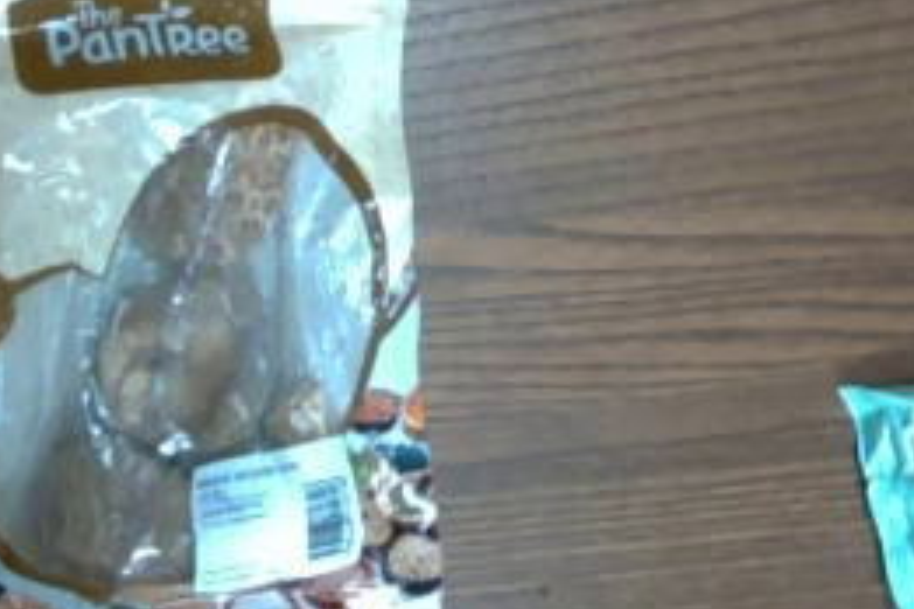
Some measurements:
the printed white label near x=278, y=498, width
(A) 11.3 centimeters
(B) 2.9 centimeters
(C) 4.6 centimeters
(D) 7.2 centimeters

(C) 4.6 centimeters

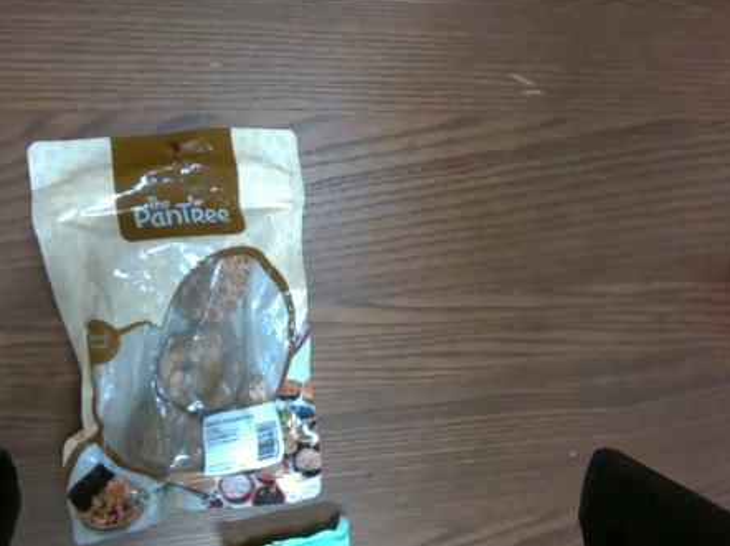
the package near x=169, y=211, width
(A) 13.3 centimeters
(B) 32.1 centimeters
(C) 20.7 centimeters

(A) 13.3 centimeters

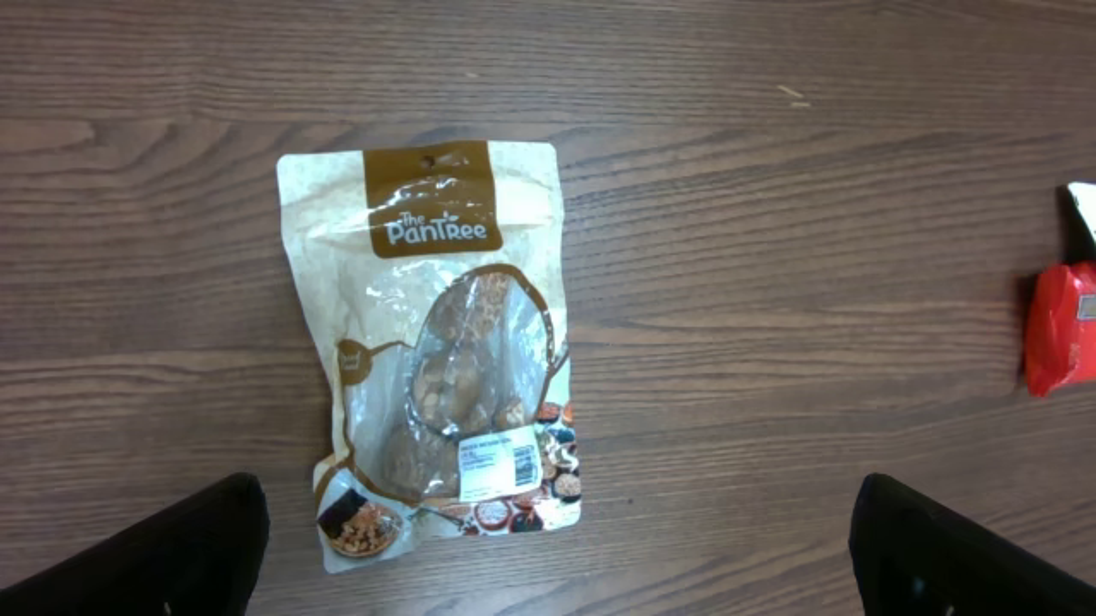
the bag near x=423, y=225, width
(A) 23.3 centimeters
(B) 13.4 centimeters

(B) 13.4 centimeters

